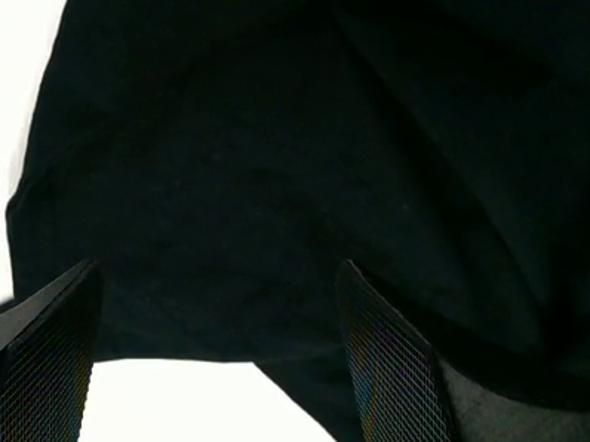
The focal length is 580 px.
[request] is the spot at (63, 15) more distant from the lens than the spot at (426, 377)
Yes or no?
[reply] yes
[request] Next, the distance between the spot at (246, 94) and the spot at (63, 15). In mm, please.
[reply] 70 mm
[request] The spot at (484, 421) — depth (mm)?
[reply] 74 mm
[request] What's the camera's distance to the spot at (374, 405) (mm)?
[reply] 124 mm
[request] I want to know how far the spot at (246, 94) is from the camera. In mm, please.
[reply] 203 mm
[request] Report the depth value at the spot at (2, 111). In mm, please.
[reply] 225 mm
[request] I need to know: is the spot at (77, 171) over 140 mm from the camera? Yes or no?
[reply] yes
